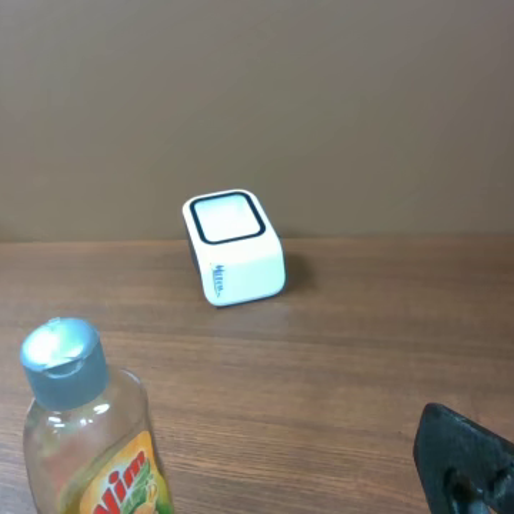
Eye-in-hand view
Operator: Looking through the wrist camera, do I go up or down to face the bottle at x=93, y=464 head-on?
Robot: down
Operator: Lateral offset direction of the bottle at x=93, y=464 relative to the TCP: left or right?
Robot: left
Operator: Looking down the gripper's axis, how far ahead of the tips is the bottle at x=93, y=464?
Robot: approx. 6.2cm
